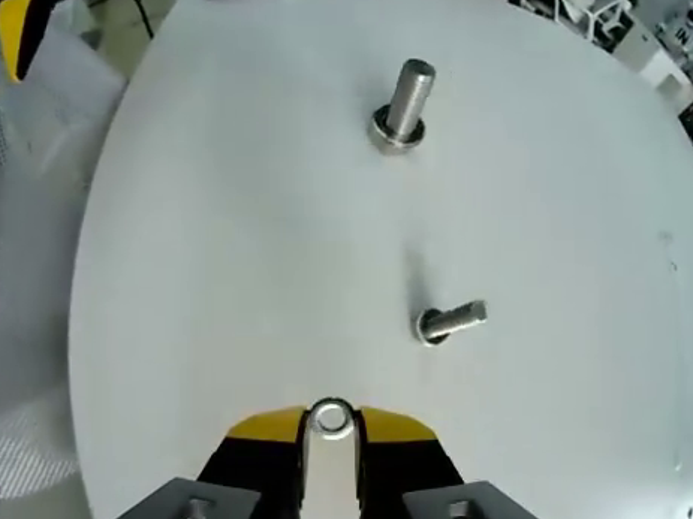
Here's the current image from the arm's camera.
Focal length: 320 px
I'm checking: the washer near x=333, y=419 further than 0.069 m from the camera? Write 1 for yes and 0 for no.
1
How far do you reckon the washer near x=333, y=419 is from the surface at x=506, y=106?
Approximately 0.290 m
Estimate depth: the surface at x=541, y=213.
Approximately 0.210 m
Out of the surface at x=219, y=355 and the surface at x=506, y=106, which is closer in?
The surface at x=219, y=355
